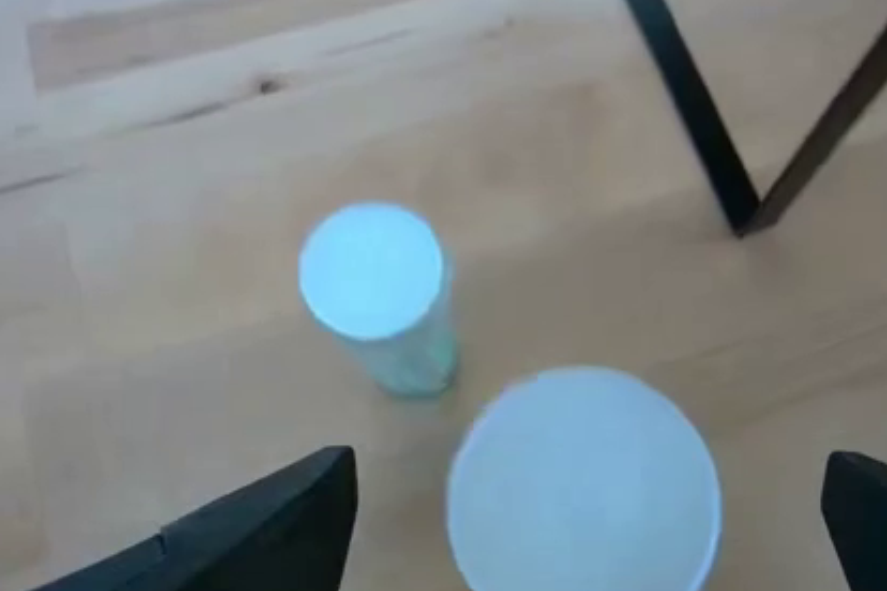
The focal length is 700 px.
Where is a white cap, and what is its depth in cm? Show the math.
Location: (373, 268)
Endpoints: (298, 271), (444, 271)
Size in the image = 444 - 298 = 146 px
True size ≈ 2.8 cm
Distance from the camera = focal length × true size / size in the image = 700 × 2.8 / 146 = 13.4 cm
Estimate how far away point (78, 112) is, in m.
0.212
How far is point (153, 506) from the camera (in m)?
0.184
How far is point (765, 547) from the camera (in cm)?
18.6
